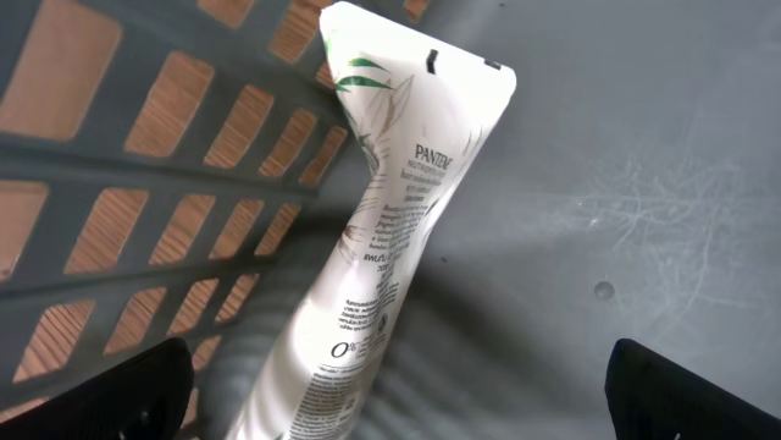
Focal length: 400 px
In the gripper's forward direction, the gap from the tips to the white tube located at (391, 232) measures 3.8 centimetres.
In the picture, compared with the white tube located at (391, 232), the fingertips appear lower.
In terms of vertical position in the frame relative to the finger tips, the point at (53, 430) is further down.
